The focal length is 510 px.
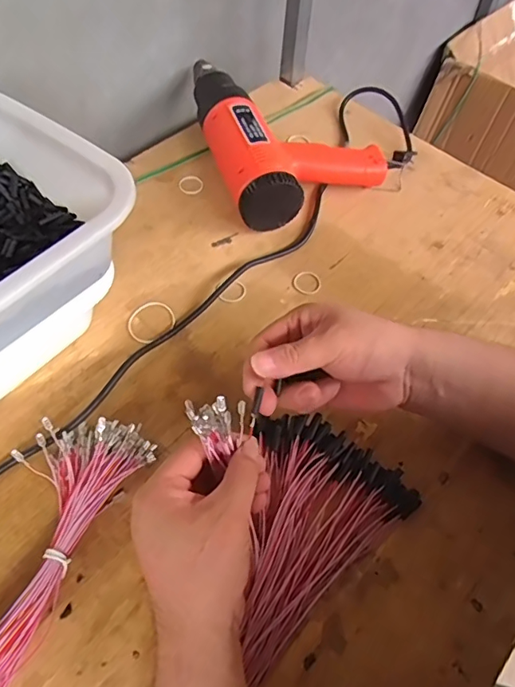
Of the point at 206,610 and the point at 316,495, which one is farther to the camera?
the point at 316,495

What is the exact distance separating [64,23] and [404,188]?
0.423 metres

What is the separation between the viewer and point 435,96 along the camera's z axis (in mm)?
1254

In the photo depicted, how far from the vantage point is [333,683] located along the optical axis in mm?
345

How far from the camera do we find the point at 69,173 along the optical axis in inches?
15.90

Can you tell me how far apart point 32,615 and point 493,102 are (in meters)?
1.364

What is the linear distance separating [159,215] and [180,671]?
44.7 cm

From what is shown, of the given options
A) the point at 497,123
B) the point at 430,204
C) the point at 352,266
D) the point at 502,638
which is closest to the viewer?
the point at 502,638

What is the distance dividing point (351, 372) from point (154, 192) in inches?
13.96

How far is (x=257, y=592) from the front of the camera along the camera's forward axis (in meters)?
0.360

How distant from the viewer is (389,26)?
110.7cm

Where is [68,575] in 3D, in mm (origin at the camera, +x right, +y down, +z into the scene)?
(-140, 172, 374)

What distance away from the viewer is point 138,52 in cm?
63.1

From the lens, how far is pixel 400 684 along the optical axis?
1.142 ft

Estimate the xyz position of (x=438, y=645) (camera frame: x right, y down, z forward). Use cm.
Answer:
(12.9, 21.6, 36.1)

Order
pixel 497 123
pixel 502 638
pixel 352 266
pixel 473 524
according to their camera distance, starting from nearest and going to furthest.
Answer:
pixel 502 638
pixel 473 524
pixel 352 266
pixel 497 123

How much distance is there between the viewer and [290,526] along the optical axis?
39.2cm

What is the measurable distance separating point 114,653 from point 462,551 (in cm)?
26.9

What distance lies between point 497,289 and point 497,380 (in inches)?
7.72

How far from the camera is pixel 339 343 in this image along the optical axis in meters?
0.365

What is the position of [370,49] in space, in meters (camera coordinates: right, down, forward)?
(0.252, -0.657, 1.131)

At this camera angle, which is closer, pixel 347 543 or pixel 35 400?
pixel 347 543

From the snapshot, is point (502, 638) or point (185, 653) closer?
point (185, 653)
